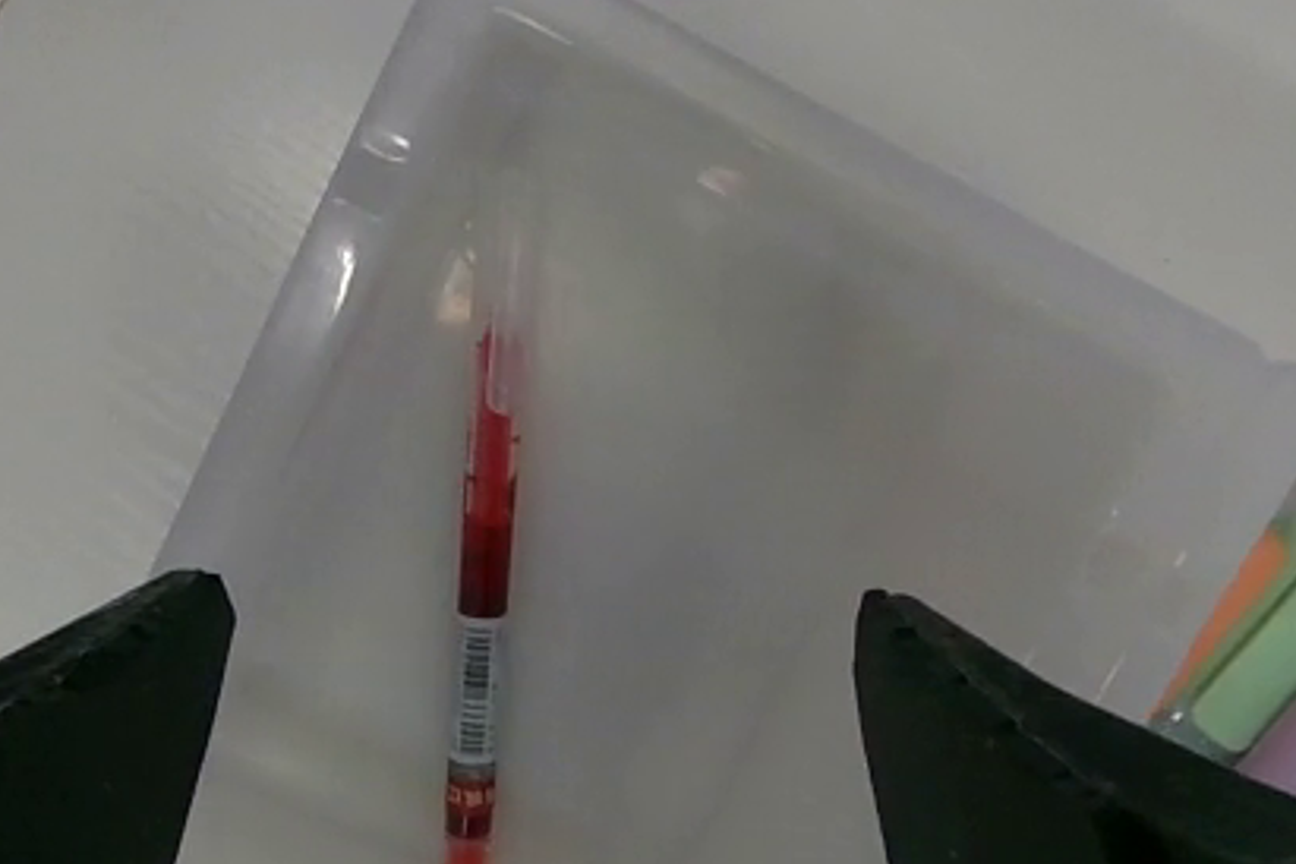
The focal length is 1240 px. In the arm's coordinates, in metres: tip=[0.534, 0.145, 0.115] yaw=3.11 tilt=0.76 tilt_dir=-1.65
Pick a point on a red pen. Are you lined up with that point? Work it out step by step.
Red pen: pixel (480, 619)
Going straight down, the gripper lands at: (531, 498)
Offset right in the picture ≈ -0.010 m
Offset up in the picture ≈ -0.023 m
Picture right, in the arm's axes = (cos(yaw), sin(yaw)) = (cos(3.11), sin(3.11)) = (-1.000, 0.032)
Picture up, in the arm's axes = (-sin(yaw), cos(yaw)) = (-0.032, -1.000)
Move = offset right * picture right + offset up * picture up = -0.010 * (-1.000, 0.032) + (-0.023) * (-0.032, -1.000) = (0.011, 0.023) m
Goal = tip + move = (0.534, 0.145) + (0.011, 0.023) = (0.545, 0.168) m
Length of the move = sqrt(0.011^2 + 0.023^2) = 0.025 m
Lined up (within 0.02 m)? 0.025 >= 0.02, so no
